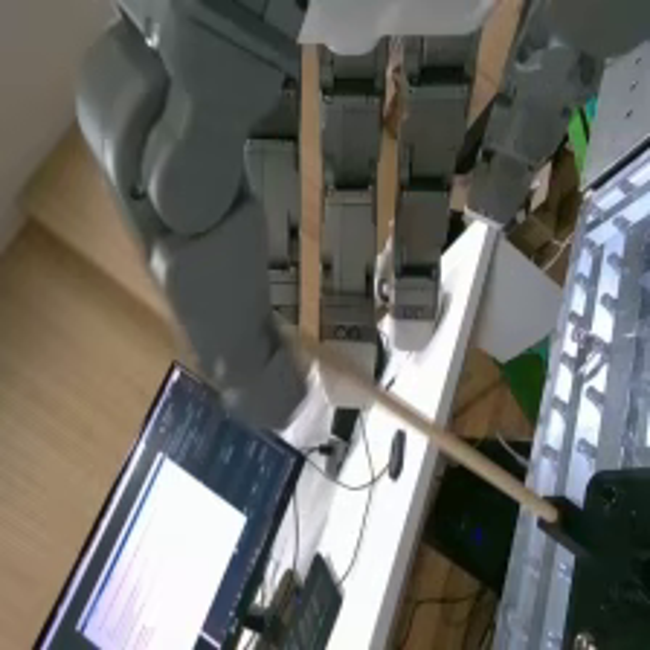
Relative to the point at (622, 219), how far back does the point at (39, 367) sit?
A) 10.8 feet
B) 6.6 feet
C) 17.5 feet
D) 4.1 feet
B

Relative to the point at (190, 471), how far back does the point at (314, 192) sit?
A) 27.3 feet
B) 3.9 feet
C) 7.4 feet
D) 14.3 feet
C

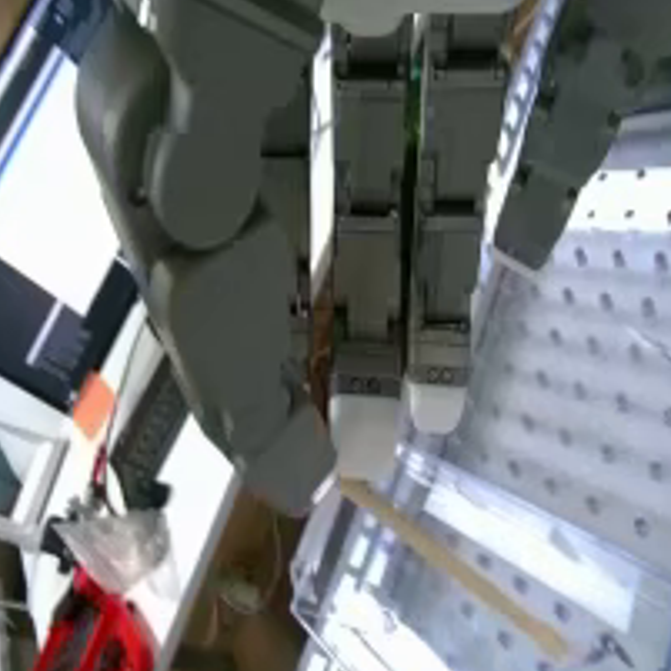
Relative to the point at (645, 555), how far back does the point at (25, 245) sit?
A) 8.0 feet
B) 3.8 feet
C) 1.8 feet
C

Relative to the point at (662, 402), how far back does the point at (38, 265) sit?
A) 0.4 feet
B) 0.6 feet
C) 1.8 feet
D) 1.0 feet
C

